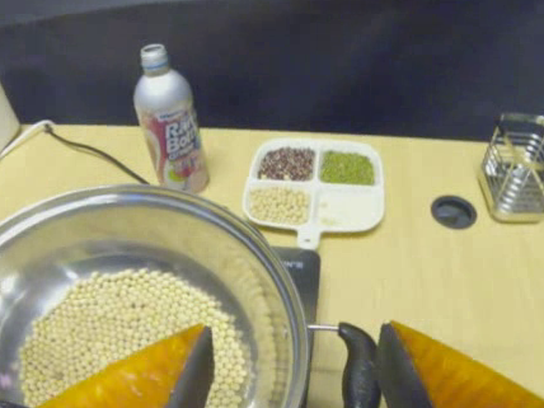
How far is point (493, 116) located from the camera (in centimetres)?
60.2

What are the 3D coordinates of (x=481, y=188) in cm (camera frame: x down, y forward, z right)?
(-1.8, 45.6, 25.5)

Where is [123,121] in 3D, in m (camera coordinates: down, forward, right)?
(-0.169, 0.710, -0.276)

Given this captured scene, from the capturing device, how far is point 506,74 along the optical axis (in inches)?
21.29

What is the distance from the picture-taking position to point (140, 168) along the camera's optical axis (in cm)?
53.9

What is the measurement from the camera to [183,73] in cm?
62.8

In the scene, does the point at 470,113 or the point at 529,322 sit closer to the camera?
the point at 529,322

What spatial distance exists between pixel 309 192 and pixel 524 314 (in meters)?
0.276

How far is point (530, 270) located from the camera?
14.11 inches

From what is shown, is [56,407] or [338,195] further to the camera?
[338,195]

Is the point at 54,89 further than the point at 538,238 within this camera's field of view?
Yes

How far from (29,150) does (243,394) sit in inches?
22.75

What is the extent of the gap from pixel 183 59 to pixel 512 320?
1.991 feet

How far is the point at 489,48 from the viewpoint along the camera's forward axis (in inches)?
20.34

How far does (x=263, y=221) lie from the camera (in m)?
0.432

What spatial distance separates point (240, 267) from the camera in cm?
26.7

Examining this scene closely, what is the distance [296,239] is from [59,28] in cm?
56.8

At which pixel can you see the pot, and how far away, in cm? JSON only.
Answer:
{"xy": [112, 319], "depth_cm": 28.9}
